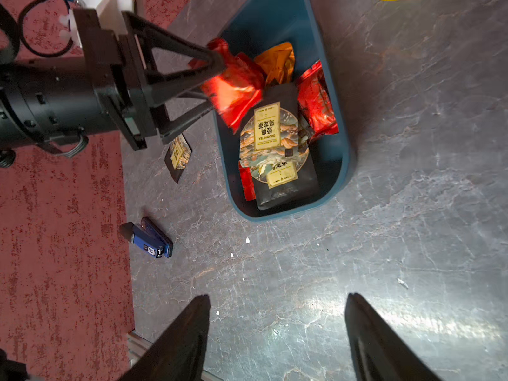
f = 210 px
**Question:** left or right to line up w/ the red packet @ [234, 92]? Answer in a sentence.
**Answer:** With the gripper as reference, the red packet @ [234, 92] sits to the left.

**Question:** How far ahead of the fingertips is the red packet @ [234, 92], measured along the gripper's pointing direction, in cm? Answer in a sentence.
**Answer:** The approach-axis offset between the TCP and the red packet @ [234, 92] is 16.9 cm.

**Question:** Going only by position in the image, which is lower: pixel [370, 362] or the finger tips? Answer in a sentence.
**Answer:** In the image, pixel [370, 362] appears lower than the finger tips.

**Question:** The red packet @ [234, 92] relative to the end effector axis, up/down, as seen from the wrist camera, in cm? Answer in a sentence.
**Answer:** The TCP, moving up or down in the tool frame to center on the red packet @ [234, 92], needs to go 7.0 cm up.

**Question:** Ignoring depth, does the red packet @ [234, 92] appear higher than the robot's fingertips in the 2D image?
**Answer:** Yes.

